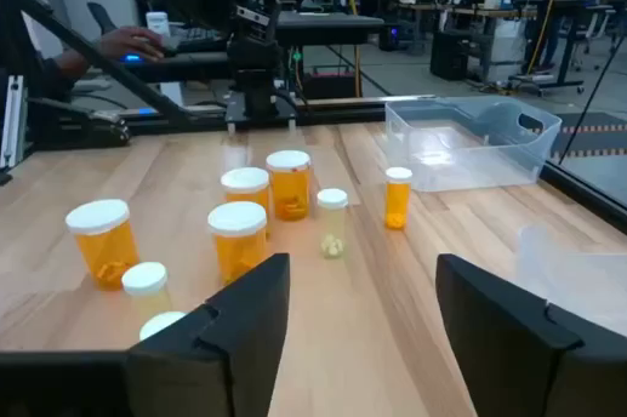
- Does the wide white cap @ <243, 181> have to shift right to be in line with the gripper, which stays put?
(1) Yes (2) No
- 1
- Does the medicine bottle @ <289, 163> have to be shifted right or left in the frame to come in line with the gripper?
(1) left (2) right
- 2
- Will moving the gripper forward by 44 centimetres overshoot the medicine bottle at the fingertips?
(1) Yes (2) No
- 1
